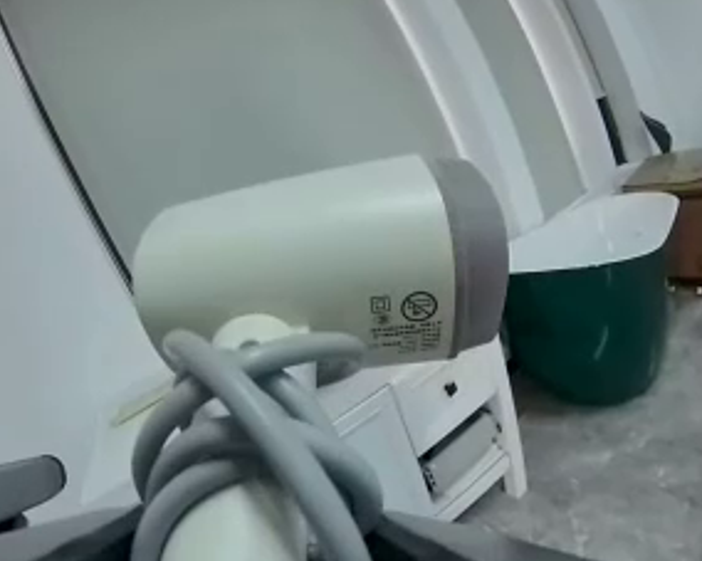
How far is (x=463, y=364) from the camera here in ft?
2.948

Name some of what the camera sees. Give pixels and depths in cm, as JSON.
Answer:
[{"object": "dryer", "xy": [312, 278], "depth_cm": 11.6}]

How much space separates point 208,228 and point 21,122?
1.229 metres

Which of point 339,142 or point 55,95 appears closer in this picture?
point 55,95

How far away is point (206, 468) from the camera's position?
0.077m

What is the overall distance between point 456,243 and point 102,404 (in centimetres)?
114.0

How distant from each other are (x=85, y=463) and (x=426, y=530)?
1214 mm

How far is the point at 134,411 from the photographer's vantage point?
84.6 cm

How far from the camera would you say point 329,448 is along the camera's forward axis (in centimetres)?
8.5

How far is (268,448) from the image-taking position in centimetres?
7.5

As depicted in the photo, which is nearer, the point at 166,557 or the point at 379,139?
the point at 166,557

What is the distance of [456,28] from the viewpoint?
1.688 m

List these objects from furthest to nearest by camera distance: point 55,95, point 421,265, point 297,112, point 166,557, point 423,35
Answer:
point 423,35
point 297,112
point 55,95
point 421,265
point 166,557

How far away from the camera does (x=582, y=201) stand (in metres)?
2.380

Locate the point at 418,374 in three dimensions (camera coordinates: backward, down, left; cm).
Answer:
(-82.8, 20.5, -15.6)

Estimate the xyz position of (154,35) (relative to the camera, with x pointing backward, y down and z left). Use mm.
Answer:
(-1155, -938, 666)

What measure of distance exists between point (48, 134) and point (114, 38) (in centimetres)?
46.5

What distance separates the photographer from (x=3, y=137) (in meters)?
0.783
